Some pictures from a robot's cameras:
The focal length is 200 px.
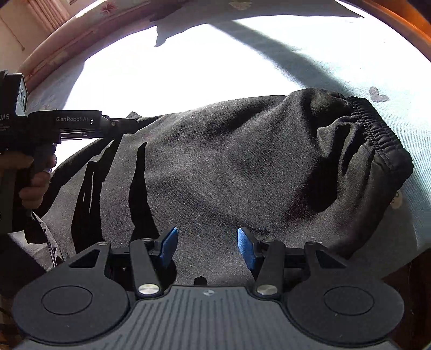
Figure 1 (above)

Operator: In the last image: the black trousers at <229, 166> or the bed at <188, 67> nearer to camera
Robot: black trousers
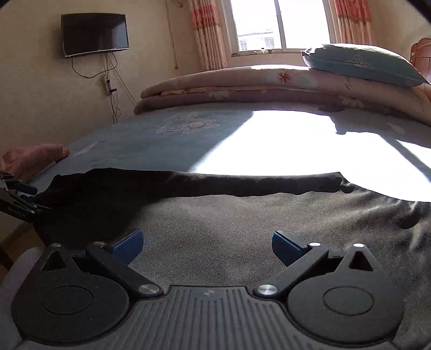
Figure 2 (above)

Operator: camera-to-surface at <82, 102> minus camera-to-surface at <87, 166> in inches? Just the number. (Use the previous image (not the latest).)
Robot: 4.2
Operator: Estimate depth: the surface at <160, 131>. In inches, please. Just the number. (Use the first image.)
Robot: 9.7
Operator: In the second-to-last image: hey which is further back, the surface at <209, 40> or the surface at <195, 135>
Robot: surface at <209, 40>
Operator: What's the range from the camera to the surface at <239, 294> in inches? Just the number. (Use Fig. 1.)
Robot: 2.2
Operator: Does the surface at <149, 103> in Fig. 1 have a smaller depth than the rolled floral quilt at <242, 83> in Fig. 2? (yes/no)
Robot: Yes.
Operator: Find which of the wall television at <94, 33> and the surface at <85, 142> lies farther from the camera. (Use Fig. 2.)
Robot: wall television at <94, 33>
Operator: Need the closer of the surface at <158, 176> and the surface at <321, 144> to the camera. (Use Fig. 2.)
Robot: surface at <158, 176>
